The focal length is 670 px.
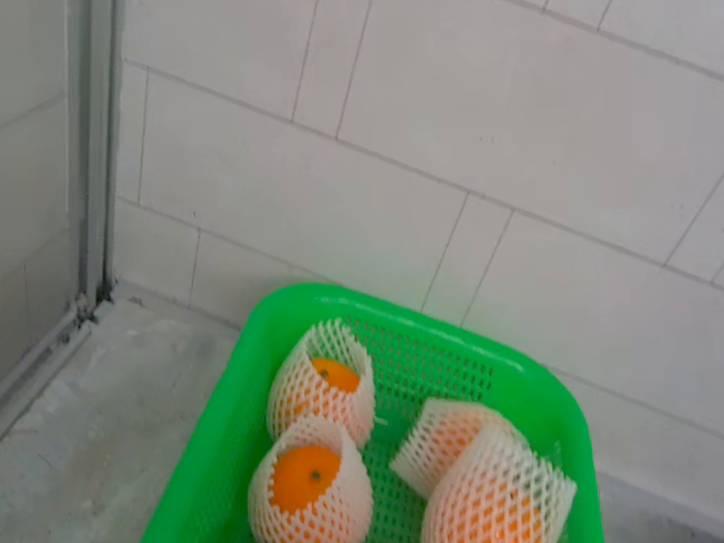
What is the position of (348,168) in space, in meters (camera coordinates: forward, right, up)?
(0.531, -0.012, 0.076)

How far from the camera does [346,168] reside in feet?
1.743

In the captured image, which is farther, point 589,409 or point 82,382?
point 589,409

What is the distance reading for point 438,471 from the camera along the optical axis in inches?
19.01

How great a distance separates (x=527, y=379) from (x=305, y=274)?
0.207 meters

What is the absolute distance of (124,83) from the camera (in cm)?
53.8

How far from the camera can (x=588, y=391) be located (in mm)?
585

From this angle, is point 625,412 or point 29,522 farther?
point 625,412

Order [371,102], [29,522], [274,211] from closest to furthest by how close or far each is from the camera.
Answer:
1. [29,522]
2. [371,102]
3. [274,211]

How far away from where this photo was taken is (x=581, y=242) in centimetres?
51.9

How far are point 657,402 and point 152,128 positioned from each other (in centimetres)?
48.1

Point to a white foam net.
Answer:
(499, 515)

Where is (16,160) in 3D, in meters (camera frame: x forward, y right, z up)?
(0.474, -0.246, 0.074)

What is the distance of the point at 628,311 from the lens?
0.538 meters

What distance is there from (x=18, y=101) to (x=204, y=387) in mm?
243

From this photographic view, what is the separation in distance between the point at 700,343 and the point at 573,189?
0.544 ft

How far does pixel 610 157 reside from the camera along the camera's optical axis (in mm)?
482

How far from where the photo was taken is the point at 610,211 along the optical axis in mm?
502
